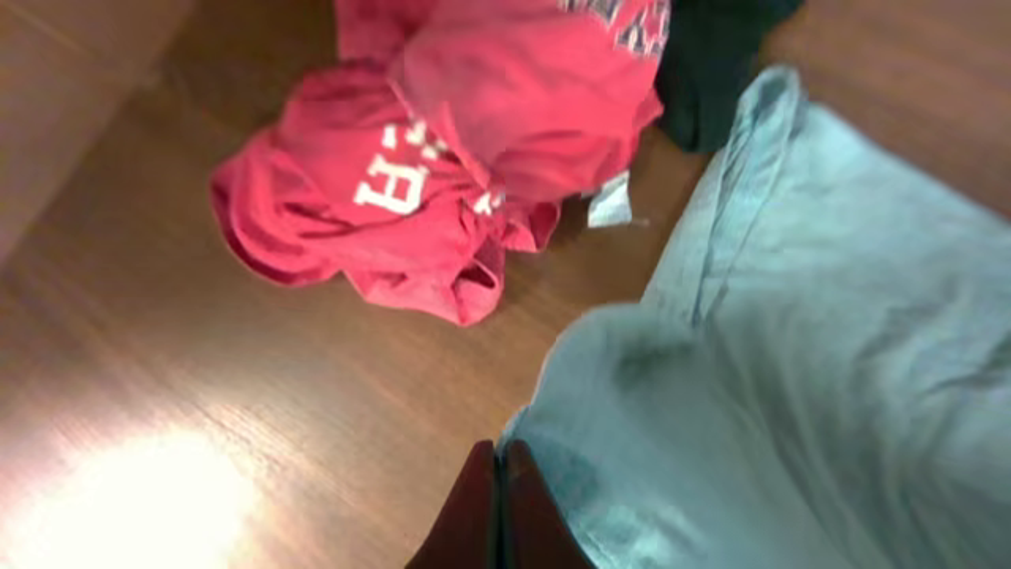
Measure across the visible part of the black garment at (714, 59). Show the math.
Physical size ≈ 6.4 cm
Opposite edges: (670, 35), (749, 79)
Apparent size = √((749 − 670)² + (79 − 35)²) = 90 px
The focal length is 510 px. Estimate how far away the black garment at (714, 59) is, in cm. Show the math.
Depth = focal length × physical size / apparent size = 510 × 6.4 / 90 = 36.3 cm
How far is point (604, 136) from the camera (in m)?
0.339
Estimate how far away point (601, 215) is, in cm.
36.8
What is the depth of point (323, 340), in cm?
38.7
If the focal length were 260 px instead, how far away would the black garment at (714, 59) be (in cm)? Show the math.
Depth = focal length × physical size / apparent size = 260 × 6.4 / 90 = 18.5 cm
